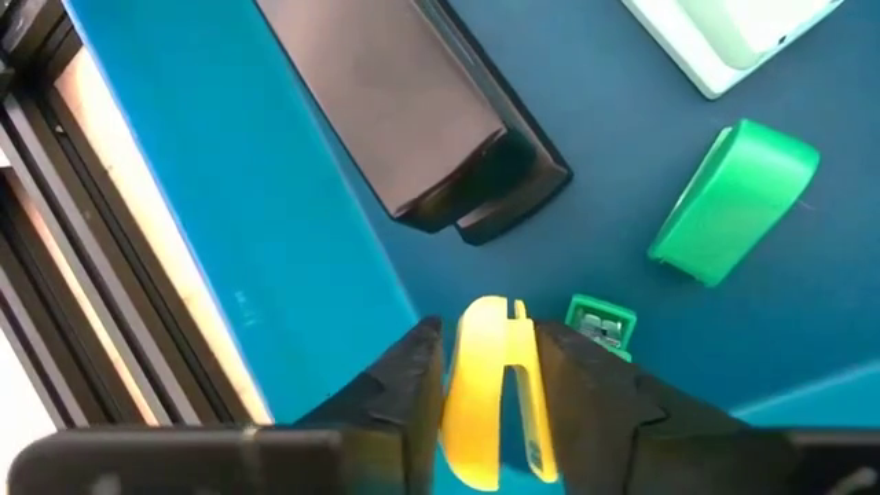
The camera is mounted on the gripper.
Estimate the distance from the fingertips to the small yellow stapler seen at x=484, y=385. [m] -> About 0.020 metres from the small yellow stapler seen at x=484, y=385.
